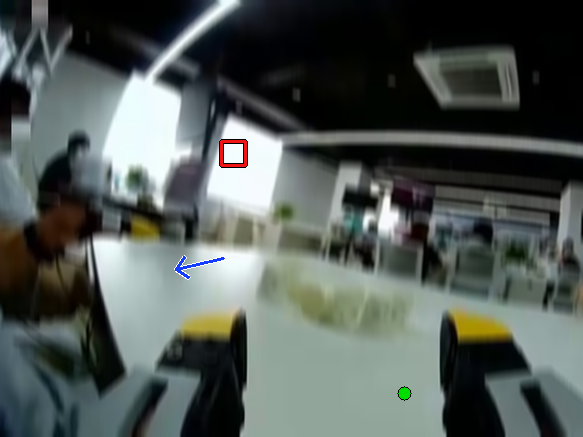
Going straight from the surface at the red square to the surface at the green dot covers 5.72 meters.
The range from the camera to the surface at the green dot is 0.28 meters.
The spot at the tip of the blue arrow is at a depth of 0.67 meters.
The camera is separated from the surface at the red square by 5.59 meters.
